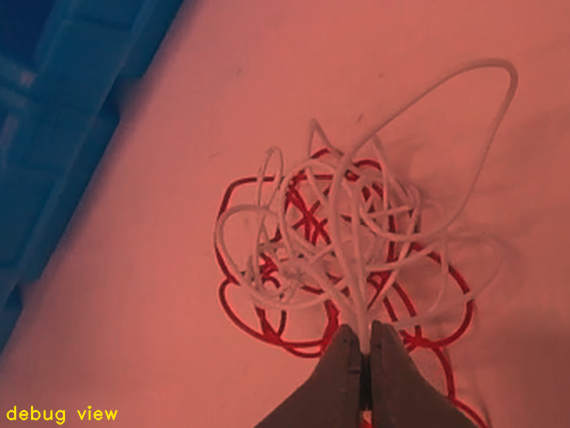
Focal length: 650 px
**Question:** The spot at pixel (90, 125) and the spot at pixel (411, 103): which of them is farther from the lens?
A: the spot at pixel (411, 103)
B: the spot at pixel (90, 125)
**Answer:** B

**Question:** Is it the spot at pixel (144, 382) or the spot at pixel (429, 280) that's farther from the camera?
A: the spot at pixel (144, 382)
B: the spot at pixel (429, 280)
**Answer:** A

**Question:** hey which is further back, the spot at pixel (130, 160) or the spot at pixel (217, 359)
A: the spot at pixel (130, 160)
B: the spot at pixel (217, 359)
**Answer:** A

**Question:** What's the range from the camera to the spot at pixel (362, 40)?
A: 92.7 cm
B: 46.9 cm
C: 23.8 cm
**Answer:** C

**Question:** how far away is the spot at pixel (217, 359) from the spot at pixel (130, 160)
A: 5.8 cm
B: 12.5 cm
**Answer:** B

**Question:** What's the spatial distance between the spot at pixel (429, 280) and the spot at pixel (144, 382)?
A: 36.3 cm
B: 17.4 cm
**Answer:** B

